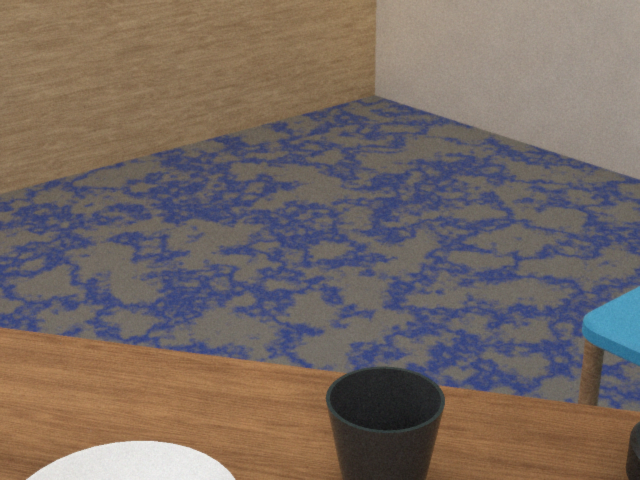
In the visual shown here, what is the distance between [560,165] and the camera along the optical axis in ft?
10.908

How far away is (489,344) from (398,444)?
1.628 metres

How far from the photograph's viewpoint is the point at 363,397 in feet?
2.575

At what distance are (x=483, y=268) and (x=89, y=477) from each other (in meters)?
1.987

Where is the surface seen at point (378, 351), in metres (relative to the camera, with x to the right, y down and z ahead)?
(0.129, 0.246, 2.283)

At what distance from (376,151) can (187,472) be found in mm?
2756

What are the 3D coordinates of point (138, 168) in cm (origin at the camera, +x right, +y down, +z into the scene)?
(-58.4, -23.0, 333.1)

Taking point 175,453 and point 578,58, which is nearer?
point 175,453

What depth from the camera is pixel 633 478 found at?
76.8 centimetres

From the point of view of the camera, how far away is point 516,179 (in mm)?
3217

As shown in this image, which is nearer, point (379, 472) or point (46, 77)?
point (379, 472)

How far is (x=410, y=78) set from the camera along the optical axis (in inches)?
152.19

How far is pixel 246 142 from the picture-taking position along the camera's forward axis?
3552 millimetres

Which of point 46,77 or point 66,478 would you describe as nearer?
point 66,478

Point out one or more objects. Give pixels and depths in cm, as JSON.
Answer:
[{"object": "cup", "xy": [384, 410], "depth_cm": 79.1}]

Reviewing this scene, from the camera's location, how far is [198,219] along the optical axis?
2954 mm

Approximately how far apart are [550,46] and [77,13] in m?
1.486

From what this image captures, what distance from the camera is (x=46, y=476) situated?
2.432 feet
